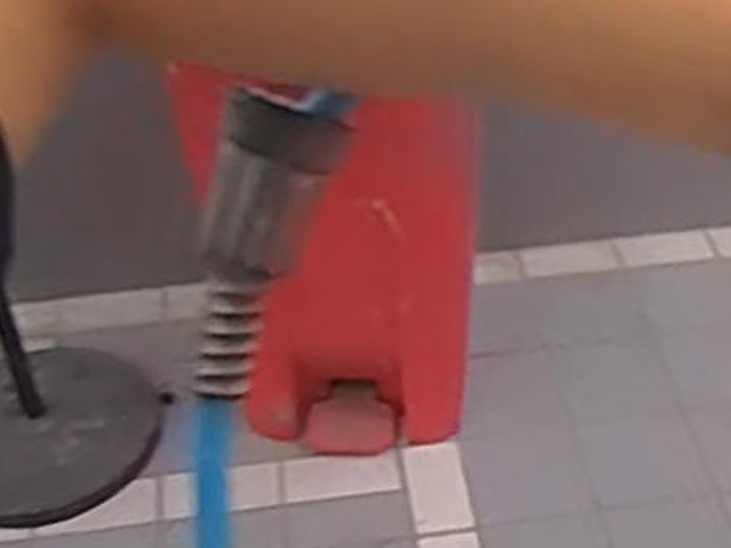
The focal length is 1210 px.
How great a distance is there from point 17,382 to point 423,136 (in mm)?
937

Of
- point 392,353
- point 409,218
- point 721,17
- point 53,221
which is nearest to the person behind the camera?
point 721,17

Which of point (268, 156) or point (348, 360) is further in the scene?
point (348, 360)

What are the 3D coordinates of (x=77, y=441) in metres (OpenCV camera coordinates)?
(-0.480, 0.282, 2.068)

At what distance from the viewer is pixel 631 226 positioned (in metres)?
2.633

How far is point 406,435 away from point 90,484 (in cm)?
53.0

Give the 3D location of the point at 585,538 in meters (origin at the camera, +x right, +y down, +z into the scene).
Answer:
(0.359, 0.433, 1.939)

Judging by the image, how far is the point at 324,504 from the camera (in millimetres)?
2013

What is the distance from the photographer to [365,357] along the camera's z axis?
6.594 ft

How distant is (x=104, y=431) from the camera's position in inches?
81.42

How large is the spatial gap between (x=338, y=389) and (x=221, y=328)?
1750 millimetres

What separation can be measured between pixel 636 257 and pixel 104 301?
42.89 inches

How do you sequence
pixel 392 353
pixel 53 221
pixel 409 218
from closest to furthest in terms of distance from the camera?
pixel 409 218, pixel 392 353, pixel 53 221

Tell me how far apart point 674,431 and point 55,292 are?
3.899 ft

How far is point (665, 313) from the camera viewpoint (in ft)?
7.628

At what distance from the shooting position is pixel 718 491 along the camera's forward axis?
1998 millimetres

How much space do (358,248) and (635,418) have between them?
0.657 metres

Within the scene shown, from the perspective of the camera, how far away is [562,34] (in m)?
0.322

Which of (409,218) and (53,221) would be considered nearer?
(409,218)

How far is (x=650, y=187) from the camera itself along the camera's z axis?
8.465 feet

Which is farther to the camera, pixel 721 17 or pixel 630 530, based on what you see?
pixel 630 530

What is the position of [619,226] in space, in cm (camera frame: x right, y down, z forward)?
(55.6, -10.5, 262.2)

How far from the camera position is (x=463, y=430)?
214.7 cm
